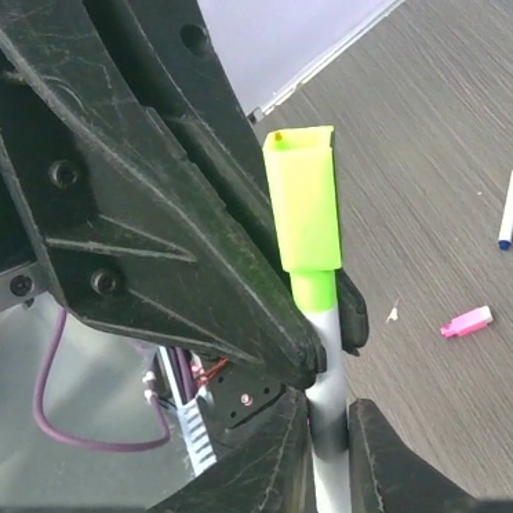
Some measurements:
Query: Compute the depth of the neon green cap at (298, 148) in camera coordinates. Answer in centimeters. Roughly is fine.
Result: 10 cm
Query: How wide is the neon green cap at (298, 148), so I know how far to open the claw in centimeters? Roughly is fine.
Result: 1 cm
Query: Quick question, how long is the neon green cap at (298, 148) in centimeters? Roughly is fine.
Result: 4 cm
